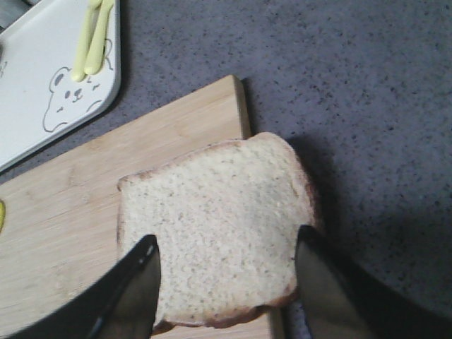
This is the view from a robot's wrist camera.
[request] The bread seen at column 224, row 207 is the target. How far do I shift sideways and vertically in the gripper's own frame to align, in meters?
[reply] To line the gripper up with the bread seen at column 224, row 207 in its own frame, it should move 0.003m to the left and 0.028m down.
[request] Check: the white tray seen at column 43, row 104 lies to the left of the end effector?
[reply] Yes
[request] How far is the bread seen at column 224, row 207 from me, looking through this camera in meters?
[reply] From where the picture was taken, the bread seen at column 224, row 207 is about 0.207m away.
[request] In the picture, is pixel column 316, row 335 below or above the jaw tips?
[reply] Pixel column 316, row 335 appears below the jaw tips in the picture.
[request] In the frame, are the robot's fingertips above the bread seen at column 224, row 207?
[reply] No.
